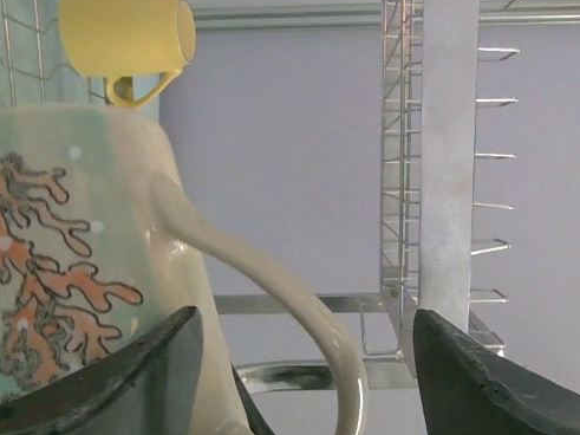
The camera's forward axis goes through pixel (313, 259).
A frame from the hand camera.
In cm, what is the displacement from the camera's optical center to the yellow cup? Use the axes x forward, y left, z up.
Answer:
(44.8, 16.4, 20.7)
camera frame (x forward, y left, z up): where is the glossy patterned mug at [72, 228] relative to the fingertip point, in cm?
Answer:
(-1.2, 6.4, 2.6)
